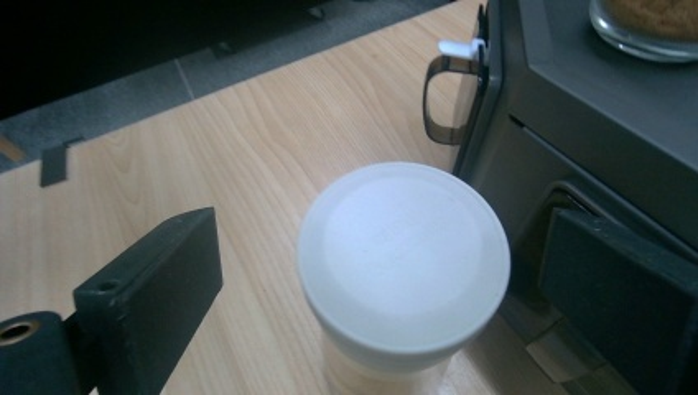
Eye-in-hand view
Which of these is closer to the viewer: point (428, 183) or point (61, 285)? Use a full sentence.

Of point (61, 285) and point (428, 183), the one nearer the lens is point (428, 183).

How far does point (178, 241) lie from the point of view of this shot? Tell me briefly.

The depth at point (178, 241) is 7.6cm.

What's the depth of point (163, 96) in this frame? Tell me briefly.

In camera coordinates, point (163, 96) has a depth of 135.7cm.

